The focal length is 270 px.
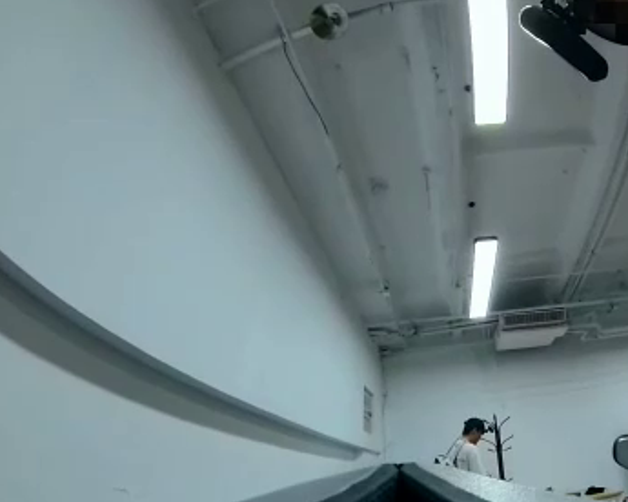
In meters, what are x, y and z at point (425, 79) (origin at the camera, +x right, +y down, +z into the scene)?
(0.669, -1.216, 1.738)

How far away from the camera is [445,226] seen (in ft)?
8.426

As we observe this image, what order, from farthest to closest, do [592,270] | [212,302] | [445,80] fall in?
[592,270] → [445,80] → [212,302]

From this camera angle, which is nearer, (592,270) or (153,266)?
(153,266)

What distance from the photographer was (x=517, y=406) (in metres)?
2.642

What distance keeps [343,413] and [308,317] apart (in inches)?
41.34

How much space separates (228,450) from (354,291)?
7.273 ft

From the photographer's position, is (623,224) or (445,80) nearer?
(445,80)

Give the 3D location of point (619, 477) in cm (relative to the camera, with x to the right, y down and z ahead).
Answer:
(380.2, 269.8, 126.5)

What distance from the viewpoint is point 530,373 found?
284.9 cm

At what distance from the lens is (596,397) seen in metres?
2.138

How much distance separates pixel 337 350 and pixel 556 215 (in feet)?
9.023

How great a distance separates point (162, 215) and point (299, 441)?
1764mm

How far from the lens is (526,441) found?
7.464 ft

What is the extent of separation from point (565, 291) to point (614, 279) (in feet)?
3.542

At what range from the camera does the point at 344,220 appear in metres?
2.514

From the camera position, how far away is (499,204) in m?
2.393

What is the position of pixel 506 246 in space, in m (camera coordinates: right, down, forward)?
(2.155, -0.162, 2.689)

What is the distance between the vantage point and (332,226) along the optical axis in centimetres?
257.3

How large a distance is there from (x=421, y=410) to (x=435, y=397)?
292 millimetres

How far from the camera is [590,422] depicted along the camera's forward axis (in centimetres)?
196.7

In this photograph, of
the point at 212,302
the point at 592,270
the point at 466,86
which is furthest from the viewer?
the point at 592,270
